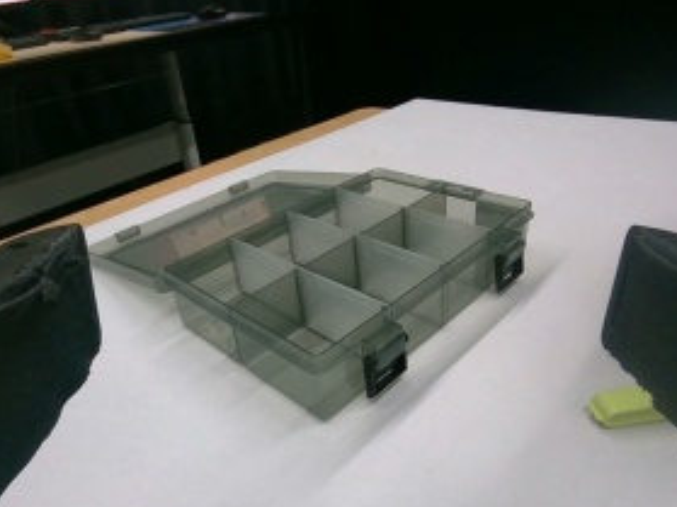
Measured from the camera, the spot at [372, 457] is 22.4 cm away.
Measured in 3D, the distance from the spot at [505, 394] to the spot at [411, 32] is 116.5 cm.
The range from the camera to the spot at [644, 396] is 23.2 cm.
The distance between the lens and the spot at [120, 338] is 31.6 cm.
